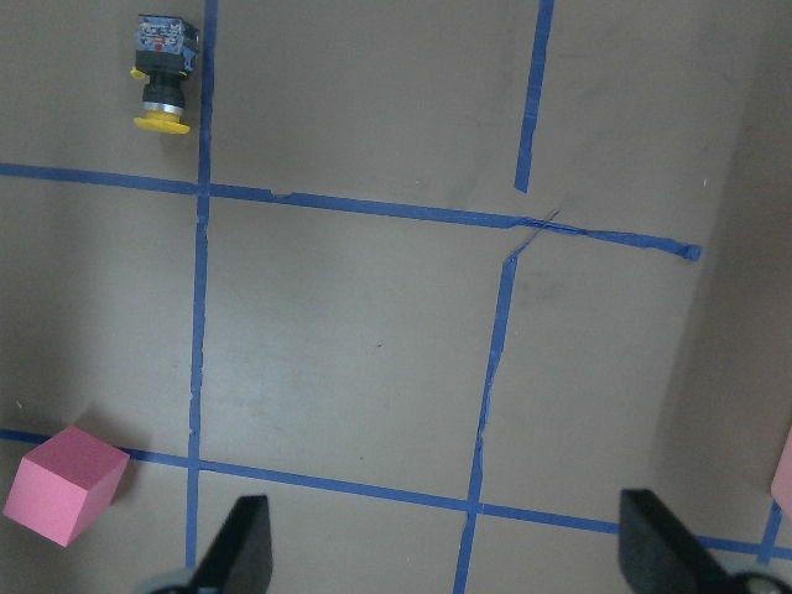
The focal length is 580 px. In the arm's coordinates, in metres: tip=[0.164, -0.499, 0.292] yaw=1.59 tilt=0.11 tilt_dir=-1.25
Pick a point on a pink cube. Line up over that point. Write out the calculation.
Pink cube: at (67, 479)
Where the gripper would land: (456, 320)
Offset right in the image ≈ -0.302 m
Offset up in the image ≈ -0.114 m
Image right, in the arm's axes = (cos(yaw), sin(yaw)) = (cos(1.59), sin(1.59)) = (-0.019, 1.000)
Image up, in the arm's axes = (-sin(yaw), cos(yaw)) = (-1.000, -0.019)
Move = offset right × image right + offset up × image up = -0.302 × (-0.019, 1.000) + (-0.114) × (-1.000, -0.019) = (0.120, -0.300) m
New position = tip + move = (0.164, -0.499) + (0.120, -0.300) = (0.284, -0.799) m
Distance to move = √(0.120² + (-0.300)²) = 0.323 m
Lined up before moving (within 0.02 m)? 0.323 ≥ 0.02, so no
